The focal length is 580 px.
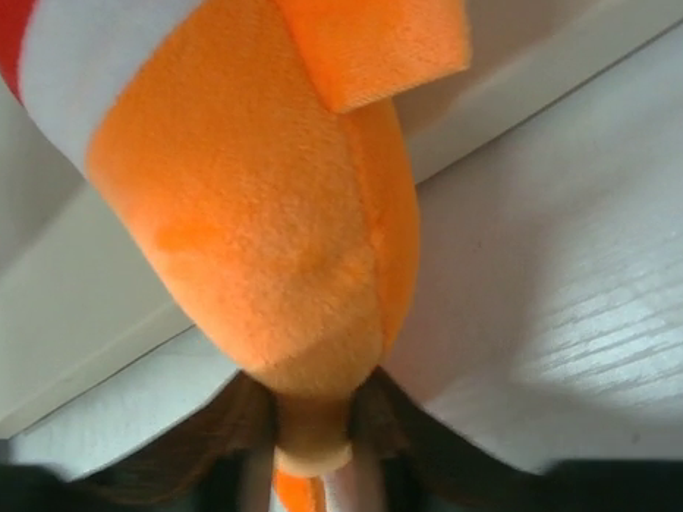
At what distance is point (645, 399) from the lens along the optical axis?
13.3 cm

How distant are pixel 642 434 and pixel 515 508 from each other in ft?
0.367

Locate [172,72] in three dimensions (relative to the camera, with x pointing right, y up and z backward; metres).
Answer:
(-0.031, 0.034, -0.107)

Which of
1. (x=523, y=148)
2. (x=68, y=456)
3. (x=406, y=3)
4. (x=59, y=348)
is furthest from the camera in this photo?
(x=68, y=456)

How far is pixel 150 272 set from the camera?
22.5 cm

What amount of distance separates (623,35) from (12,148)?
0.325 metres

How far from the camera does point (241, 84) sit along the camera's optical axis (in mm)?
104

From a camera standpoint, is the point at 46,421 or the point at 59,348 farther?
the point at 46,421

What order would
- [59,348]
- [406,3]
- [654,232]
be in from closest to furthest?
[406,3] < [654,232] < [59,348]

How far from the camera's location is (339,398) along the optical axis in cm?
12.6

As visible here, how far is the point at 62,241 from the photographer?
0.277 m

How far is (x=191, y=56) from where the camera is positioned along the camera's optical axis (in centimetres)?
10.5

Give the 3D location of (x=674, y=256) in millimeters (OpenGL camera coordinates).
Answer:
(76, 0, -134)

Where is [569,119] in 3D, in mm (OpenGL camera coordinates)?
(59, 35, -154)

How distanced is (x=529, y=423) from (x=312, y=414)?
0.060 m

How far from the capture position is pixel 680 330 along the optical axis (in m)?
0.131

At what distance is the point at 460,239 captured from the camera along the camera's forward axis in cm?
16.9

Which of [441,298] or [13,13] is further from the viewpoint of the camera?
[441,298]

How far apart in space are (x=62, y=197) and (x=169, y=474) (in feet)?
0.816

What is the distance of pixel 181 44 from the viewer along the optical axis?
0.346 feet

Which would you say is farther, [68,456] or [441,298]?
[68,456]

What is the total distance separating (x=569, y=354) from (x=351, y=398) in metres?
0.059

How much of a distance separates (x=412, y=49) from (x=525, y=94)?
0.191 ft
